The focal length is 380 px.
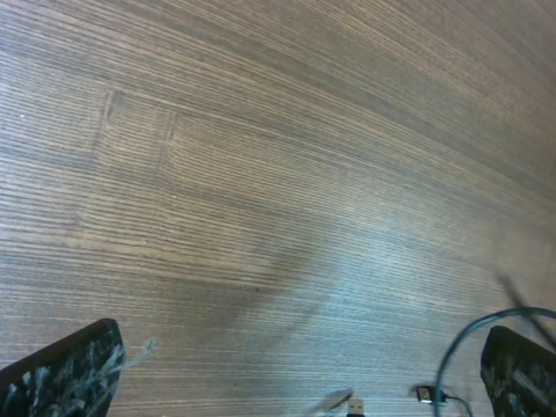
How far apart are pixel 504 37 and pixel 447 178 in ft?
0.544

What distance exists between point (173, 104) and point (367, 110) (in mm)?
151

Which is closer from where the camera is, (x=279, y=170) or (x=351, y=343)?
(x=279, y=170)

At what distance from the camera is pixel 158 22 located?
0.234m

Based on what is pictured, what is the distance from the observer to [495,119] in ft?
1.193

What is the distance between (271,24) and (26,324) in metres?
0.238

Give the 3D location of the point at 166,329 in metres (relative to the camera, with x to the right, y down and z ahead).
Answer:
(-0.070, 0.077, 0.244)

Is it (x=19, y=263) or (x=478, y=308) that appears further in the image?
(x=478, y=308)

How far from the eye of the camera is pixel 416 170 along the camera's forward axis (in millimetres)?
324

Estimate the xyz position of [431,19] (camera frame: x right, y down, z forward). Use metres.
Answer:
(0.136, -0.168, 0.322)

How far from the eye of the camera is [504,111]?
0.369 m

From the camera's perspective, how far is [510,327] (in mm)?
390

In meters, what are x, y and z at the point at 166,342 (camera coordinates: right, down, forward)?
(-0.070, 0.085, 0.244)

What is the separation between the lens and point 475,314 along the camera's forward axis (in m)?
0.365

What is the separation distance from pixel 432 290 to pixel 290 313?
14.7 centimetres

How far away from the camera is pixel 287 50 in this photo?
0.269 m

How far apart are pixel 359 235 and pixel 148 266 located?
0.524 feet

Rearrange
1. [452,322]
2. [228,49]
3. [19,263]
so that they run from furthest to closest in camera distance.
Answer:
[452,322], [228,49], [19,263]

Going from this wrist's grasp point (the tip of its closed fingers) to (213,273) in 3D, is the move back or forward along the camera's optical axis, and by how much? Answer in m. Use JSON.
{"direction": "forward", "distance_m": 0.160}

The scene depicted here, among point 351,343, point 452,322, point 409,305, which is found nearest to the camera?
point 351,343

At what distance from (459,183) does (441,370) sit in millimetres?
181

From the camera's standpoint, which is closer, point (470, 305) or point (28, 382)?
point (28, 382)

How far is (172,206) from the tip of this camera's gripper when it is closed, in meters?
0.168

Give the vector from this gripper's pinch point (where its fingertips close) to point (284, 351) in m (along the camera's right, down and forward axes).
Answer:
(-0.001, 0.072, 0.184)

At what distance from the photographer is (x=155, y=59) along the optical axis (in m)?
0.234

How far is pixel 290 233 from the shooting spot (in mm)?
276

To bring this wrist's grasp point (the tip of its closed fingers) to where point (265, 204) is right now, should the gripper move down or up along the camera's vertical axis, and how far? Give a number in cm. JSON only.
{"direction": "up", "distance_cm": 3.7}
